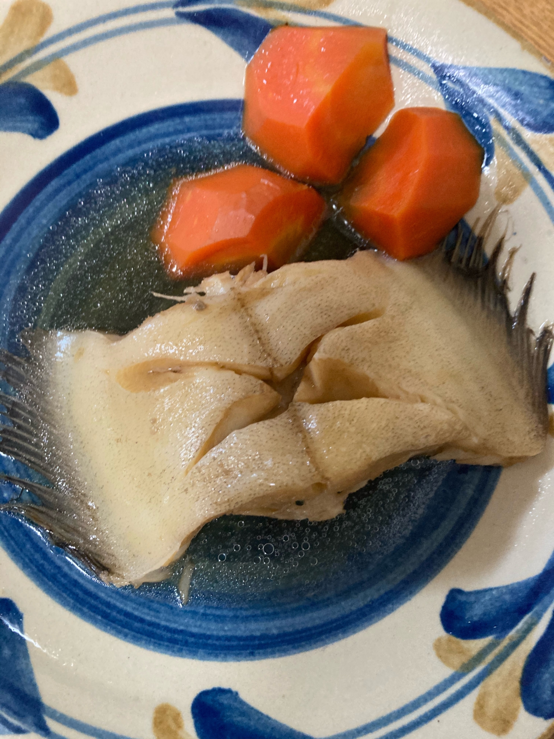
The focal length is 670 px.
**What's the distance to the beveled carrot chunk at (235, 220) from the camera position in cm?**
17.8 cm.

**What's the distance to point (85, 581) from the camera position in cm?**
18.5 cm.

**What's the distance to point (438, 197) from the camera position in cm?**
17.4 cm.

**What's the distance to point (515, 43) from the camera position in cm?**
17.3 cm.

